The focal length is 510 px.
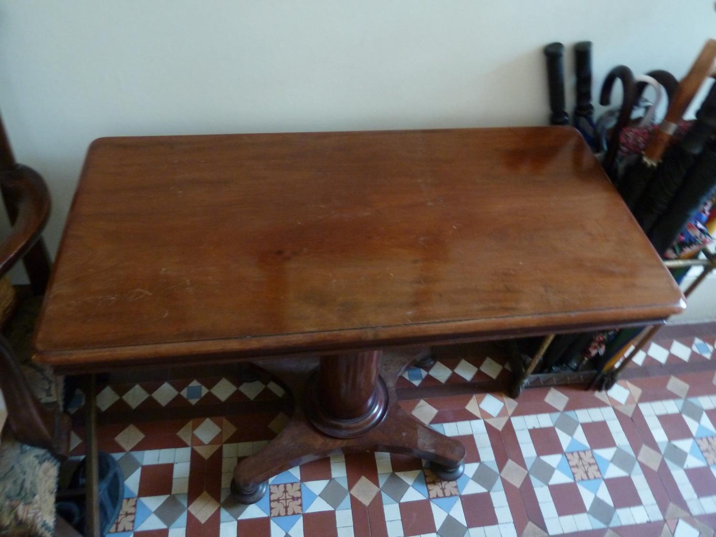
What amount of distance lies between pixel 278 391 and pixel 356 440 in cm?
32

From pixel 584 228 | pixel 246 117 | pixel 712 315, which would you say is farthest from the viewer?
pixel 712 315

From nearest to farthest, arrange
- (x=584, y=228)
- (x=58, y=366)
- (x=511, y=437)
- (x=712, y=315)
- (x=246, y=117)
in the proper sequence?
(x=58, y=366), (x=584, y=228), (x=246, y=117), (x=511, y=437), (x=712, y=315)

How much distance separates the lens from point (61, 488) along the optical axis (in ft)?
4.34

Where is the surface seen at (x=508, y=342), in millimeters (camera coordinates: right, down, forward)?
(505, 247, 1723)

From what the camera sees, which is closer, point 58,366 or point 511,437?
point 58,366

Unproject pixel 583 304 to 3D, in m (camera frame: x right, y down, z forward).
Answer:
(0.38, 0.06, 0.88)

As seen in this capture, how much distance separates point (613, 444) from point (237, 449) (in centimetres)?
112

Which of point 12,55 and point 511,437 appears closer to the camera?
point 12,55

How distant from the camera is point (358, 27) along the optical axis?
1138 millimetres

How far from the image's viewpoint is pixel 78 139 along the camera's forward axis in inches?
49.0

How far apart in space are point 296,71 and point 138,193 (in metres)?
0.46

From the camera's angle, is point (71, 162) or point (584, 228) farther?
point (71, 162)

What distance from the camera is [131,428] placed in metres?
1.50

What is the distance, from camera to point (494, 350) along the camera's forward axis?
68.9 inches

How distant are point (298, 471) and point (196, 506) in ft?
0.93

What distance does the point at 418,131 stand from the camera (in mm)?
1212

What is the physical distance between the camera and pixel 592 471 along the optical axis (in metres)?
1.49

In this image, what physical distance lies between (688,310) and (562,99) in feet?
3.42

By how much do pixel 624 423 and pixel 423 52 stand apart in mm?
1265

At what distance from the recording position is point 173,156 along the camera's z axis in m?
1.10

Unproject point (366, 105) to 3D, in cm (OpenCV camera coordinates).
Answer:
(2, -41, 128)

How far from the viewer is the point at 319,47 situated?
3.80 ft
